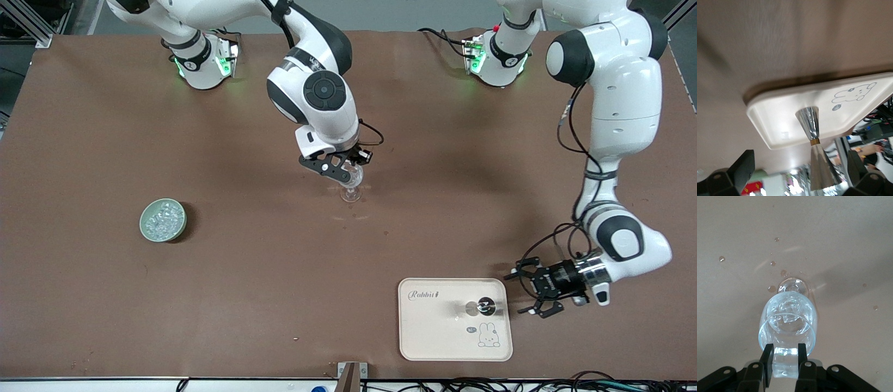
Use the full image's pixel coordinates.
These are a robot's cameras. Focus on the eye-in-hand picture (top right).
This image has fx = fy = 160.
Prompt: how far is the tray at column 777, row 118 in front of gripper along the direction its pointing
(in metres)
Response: Roughly 0.095 metres ahead of the tips.

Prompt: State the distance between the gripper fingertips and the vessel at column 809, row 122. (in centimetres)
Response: Something like 8.5 centimetres.

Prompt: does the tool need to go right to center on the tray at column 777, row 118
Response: no

